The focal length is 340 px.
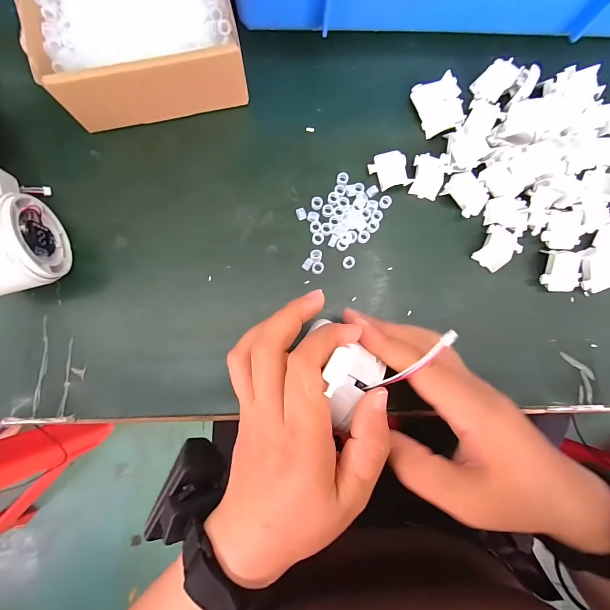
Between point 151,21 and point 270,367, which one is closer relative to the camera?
point 270,367

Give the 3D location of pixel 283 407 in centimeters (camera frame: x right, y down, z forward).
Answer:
(-1.2, 5.4, 17.8)

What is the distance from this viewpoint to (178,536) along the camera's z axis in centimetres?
22.0

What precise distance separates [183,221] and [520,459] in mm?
268

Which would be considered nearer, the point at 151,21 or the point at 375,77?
the point at 151,21

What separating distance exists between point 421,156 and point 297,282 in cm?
14.2

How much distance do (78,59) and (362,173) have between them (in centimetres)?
21.4

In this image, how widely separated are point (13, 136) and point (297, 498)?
0.35 metres

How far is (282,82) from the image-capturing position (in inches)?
10.84

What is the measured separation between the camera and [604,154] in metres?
0.27

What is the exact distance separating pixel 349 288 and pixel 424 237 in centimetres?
7.4

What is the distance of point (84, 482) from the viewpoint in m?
0.96

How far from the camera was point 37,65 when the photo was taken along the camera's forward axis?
21.7 cm

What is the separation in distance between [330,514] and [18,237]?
237 mm

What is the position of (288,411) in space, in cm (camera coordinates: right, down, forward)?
(-0.9, 5.6, 17.6)

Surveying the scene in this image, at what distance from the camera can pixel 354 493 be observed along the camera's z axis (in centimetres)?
17.4

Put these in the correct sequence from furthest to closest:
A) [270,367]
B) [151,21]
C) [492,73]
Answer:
1. [492,73]
2. [151,21]
3. [270,367]

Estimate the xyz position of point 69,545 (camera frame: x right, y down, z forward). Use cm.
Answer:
(-65.8, 67.0, 93.9)

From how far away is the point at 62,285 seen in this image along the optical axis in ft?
0.81

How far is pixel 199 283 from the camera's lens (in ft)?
0.83

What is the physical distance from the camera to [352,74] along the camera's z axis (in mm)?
279

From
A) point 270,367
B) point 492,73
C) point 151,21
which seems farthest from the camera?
point 492,73

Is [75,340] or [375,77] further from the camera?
[375,77]
